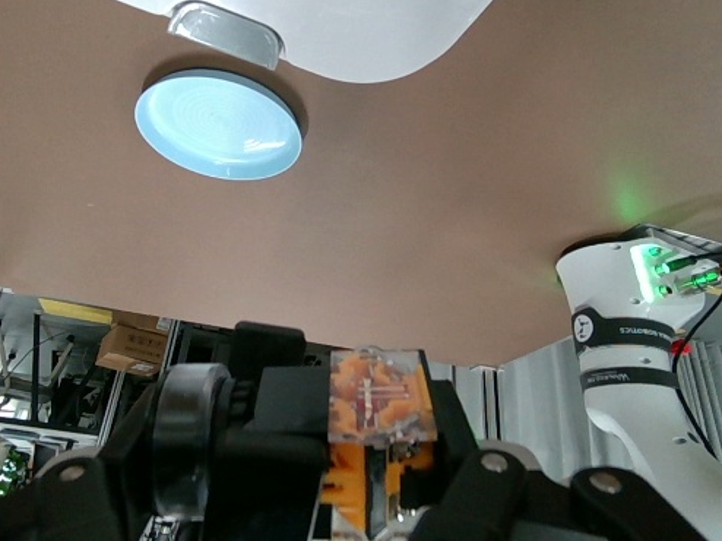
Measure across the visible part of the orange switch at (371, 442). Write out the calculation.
Real span ~ 2.3 cm
Edges: (328, 439), (433, 447)
Apparent span = sqrt((433 - 328)**2 + (447 - 439)**2) = 105 px
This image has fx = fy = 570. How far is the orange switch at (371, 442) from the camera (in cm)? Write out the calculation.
Distance = focal length * real span / apparent span = 570 * 2.3 / 105 = 12.5 cm
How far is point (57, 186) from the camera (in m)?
0.804
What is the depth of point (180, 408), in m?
0.125
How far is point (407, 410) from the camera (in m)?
0.125
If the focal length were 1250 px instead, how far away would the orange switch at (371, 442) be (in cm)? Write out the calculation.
Distance = focal length * real span / apparent span = 1250 * 2.3 / 105 = 27.4 cm
